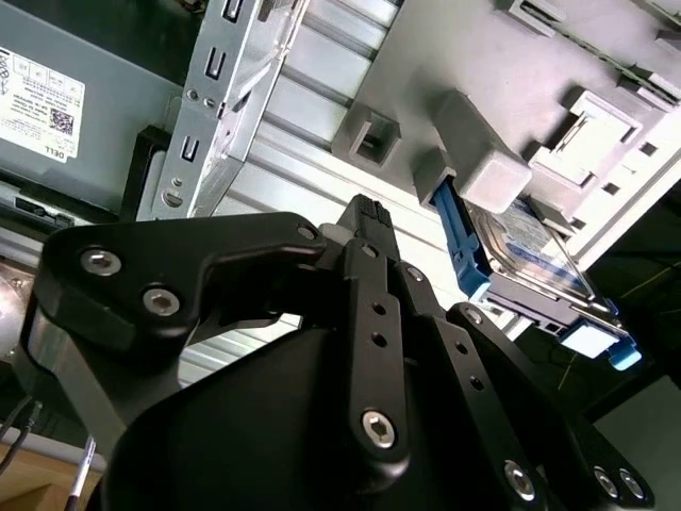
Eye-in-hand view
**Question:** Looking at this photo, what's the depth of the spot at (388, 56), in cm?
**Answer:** 30.8 cm.

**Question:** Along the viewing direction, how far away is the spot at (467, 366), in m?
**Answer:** 0.089 m.

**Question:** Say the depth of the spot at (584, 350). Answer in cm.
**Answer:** 25.2 cm.

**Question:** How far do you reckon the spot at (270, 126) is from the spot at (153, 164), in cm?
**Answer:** 17.5 cm.

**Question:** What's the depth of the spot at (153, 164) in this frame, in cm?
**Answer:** 18.6 cm.

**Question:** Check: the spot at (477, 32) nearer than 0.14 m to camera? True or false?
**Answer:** False.

